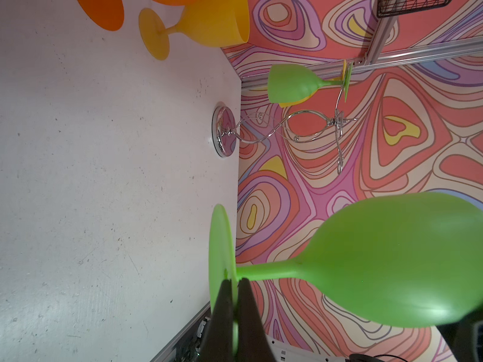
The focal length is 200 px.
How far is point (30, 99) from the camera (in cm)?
20.9
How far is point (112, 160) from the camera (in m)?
0.295
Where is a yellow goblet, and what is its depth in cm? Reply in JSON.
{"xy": [215, 23], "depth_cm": 29.4}
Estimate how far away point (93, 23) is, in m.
0.267
